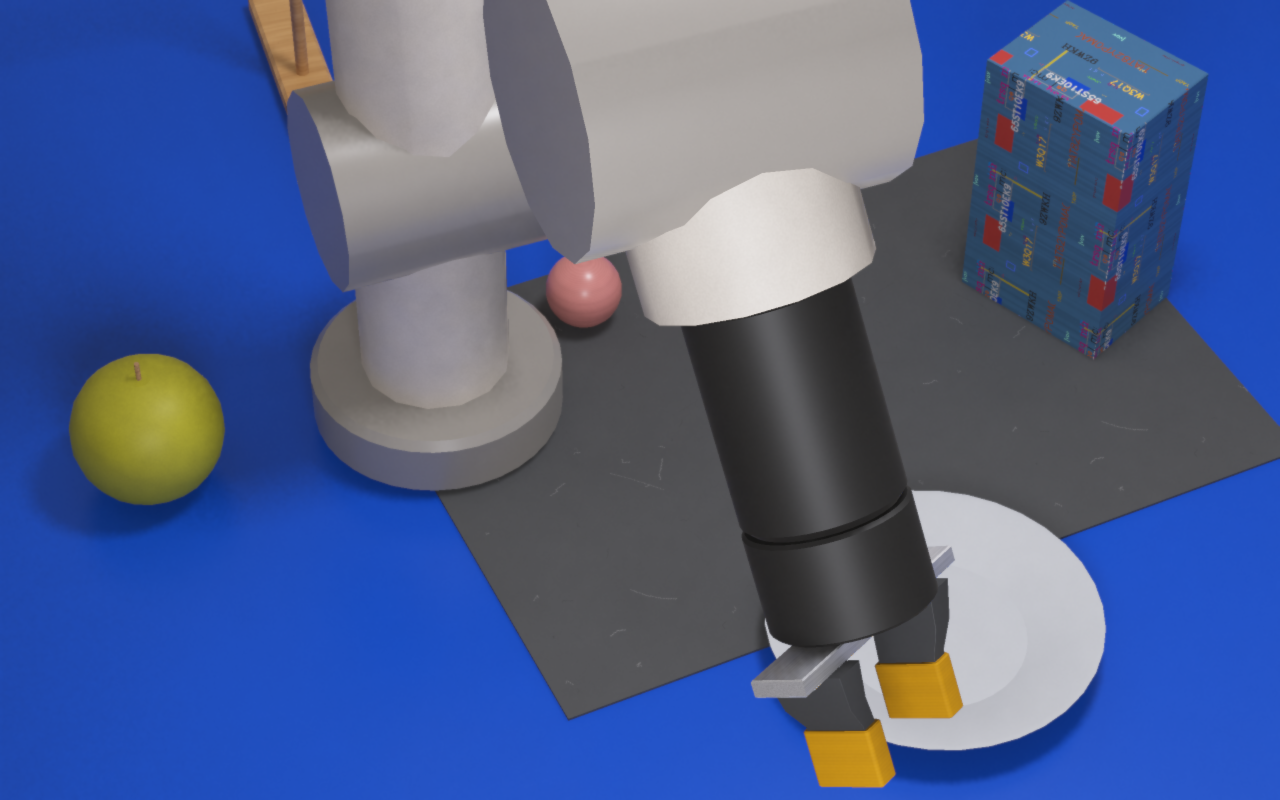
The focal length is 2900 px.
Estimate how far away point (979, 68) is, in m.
1.686
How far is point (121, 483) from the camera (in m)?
1.403
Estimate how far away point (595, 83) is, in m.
0.823
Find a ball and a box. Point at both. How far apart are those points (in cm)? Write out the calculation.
Ball: at (583, 291), depth: about 150.1 cm
Box: at (1081, 176), depth: about 144.5 cm
Gap across the image: about 25.5 cm
Depth gap = 150.1 - 144.5 = 5.6 cm
Distance = sqrt(gap across the image^2 + depth gap^2) = sqrt(25.5^2 + 5.6^2) = 26.1 cm
